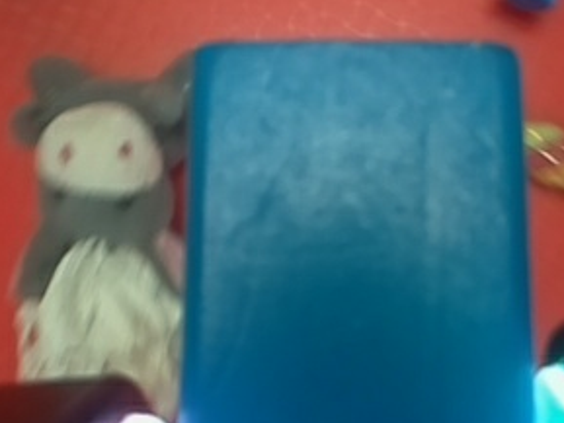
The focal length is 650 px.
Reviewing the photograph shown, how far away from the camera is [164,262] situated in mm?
188

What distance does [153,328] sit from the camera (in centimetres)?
18.8

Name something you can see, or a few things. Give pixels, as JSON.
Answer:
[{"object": "blue block", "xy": [354, 359]}]

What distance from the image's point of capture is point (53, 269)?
7.58 inches

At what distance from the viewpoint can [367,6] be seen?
0.207 meters

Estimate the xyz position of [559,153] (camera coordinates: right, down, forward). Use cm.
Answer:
(8.6, -1.8, 19.2)

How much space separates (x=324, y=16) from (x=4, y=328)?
14.9 cm

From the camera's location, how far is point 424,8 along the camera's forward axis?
206 millimetres

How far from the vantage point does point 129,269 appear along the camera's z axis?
18.7 centimetres

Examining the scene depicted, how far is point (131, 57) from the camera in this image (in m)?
0.215

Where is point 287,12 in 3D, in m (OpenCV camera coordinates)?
(0.001, -0.065, 0.210)

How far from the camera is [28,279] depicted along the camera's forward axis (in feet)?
0.643

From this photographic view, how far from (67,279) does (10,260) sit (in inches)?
1.69

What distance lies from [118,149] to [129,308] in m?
0.046
